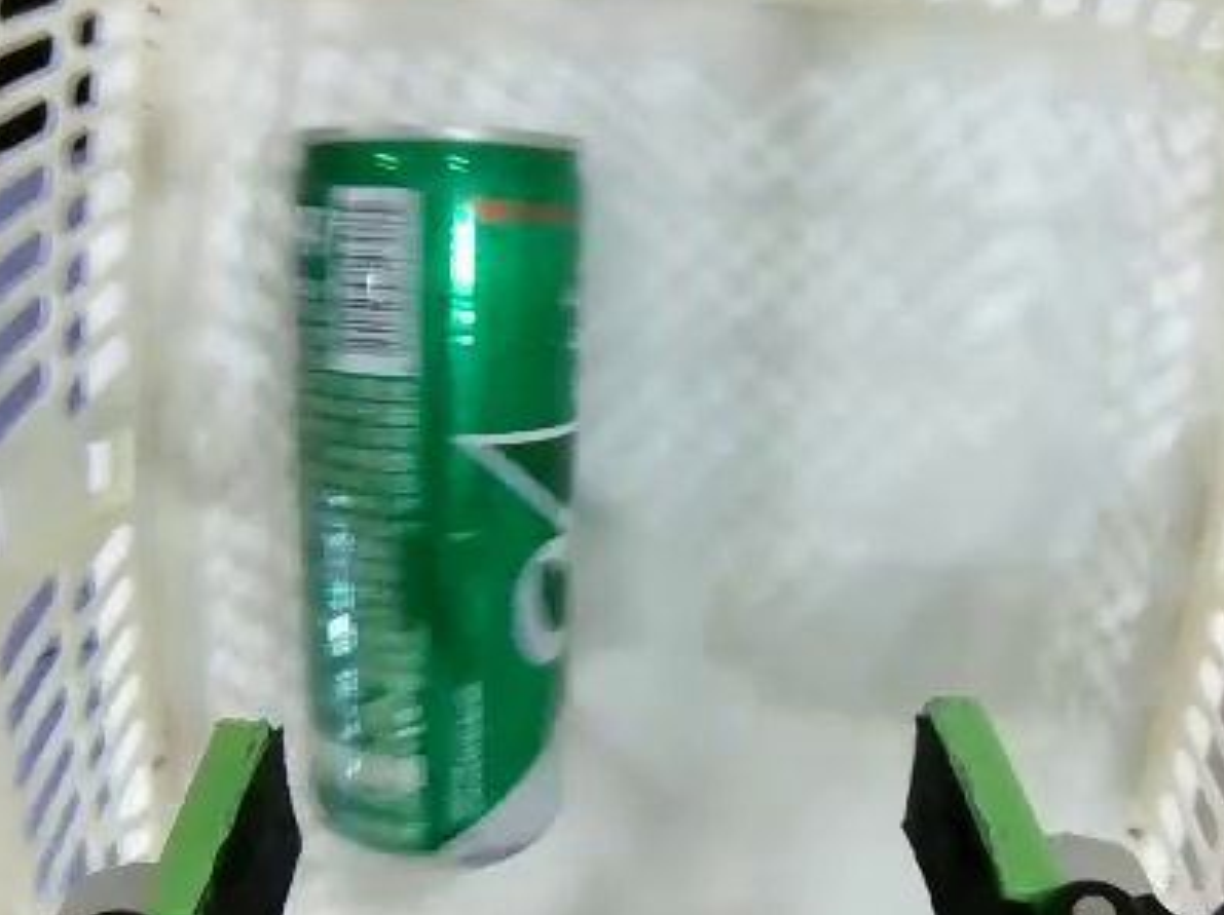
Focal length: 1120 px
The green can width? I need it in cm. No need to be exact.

5 centimeters.

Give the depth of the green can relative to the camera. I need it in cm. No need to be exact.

17 centimeters.

